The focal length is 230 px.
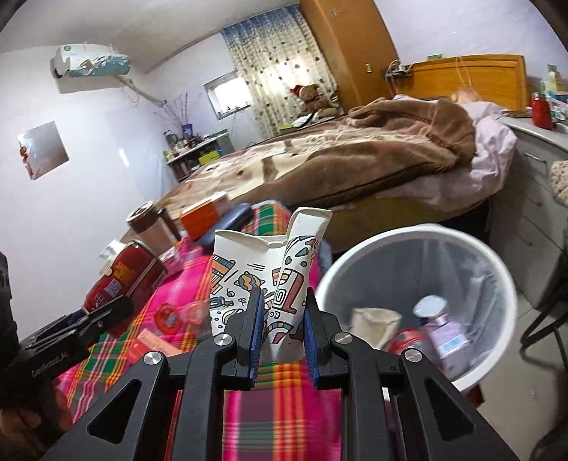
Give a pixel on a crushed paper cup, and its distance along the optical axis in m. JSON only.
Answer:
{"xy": [269, 274], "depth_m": 0.124}

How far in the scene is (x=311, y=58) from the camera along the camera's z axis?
210.9cm

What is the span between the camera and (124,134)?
5.739 ft

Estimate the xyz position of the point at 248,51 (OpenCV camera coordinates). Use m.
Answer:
(-0.394, -2.119, 2.088)

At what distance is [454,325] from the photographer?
19.2cm

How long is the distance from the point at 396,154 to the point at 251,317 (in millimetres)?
675

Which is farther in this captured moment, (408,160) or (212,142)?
(212,142)

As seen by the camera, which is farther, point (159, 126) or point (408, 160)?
point (159, 126)

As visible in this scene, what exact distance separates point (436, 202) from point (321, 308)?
559 millimetres

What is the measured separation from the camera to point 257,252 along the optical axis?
0.136 meters

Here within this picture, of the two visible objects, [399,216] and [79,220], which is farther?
[79,220]

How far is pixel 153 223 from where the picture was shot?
48.5cm

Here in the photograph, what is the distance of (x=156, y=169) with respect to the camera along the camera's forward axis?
220.4 cm

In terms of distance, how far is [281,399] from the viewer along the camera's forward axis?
168mm

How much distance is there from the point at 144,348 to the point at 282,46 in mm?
2956

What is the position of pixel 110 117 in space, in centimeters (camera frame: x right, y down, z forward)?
(-165.7, -111.8, 155.9)

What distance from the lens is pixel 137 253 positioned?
16.7 centimetres

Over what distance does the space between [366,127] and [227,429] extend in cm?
149.4
